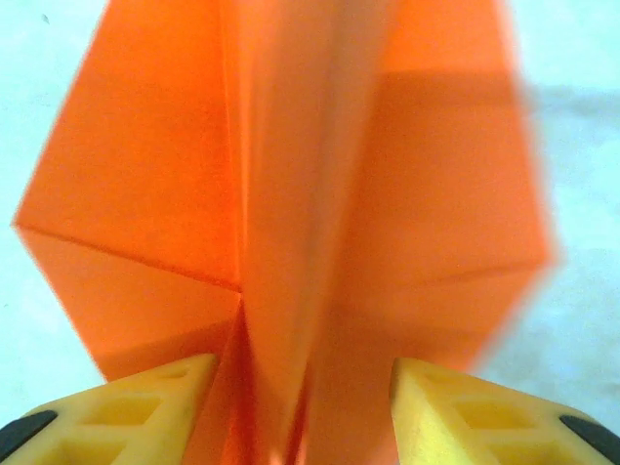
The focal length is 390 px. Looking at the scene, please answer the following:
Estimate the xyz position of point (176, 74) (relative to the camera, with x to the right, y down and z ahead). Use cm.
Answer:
(-3.5, -4.1, 9.8)

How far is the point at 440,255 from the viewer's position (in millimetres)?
102

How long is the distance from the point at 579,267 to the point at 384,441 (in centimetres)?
7.1

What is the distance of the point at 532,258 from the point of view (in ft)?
0.338

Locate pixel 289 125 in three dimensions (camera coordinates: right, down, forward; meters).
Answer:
(-0.005, -0.027, 0.099)

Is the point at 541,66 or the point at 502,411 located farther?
the point at 541,66

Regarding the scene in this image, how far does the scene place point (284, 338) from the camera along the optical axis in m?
0.102

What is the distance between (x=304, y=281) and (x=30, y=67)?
0.298 ft

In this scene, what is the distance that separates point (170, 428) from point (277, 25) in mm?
93

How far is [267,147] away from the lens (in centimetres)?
10.0

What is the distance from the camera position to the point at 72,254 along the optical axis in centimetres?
10.1

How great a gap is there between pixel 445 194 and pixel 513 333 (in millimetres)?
43

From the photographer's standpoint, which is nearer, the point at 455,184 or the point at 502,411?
the point at 502,411

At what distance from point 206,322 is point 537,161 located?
0.097m

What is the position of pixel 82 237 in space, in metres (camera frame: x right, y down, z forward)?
(-0.060, 0.001, 0.100)

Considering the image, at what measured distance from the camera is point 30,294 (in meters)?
0.104

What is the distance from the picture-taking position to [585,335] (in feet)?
0.347

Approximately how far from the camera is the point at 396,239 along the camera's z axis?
0.102 metres

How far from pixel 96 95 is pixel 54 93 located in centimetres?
1.2

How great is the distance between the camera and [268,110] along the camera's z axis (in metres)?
0.099

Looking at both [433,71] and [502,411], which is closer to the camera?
[502,411]
